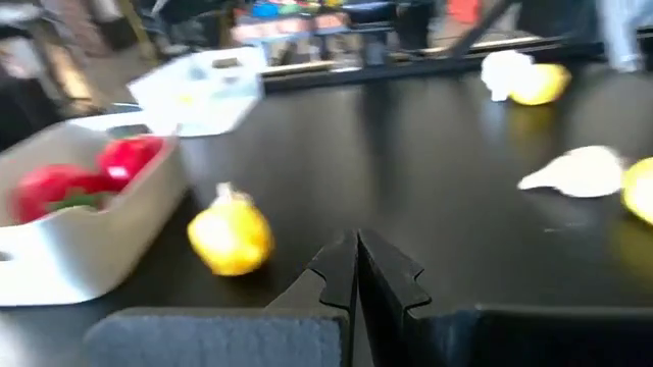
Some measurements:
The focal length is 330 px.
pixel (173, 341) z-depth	0.04 metres
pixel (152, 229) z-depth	0.30 metres
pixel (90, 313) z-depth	0.24 metres
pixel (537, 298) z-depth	0.20 metres
